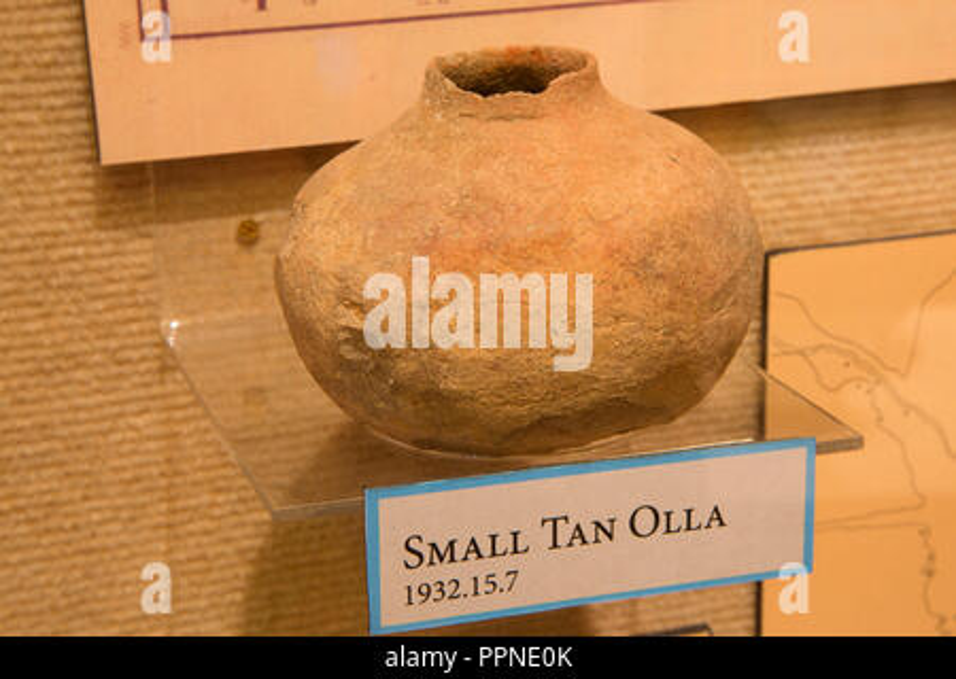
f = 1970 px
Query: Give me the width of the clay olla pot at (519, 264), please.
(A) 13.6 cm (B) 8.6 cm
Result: A
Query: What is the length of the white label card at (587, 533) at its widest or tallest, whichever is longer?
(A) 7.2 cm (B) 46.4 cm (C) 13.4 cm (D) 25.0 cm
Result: C
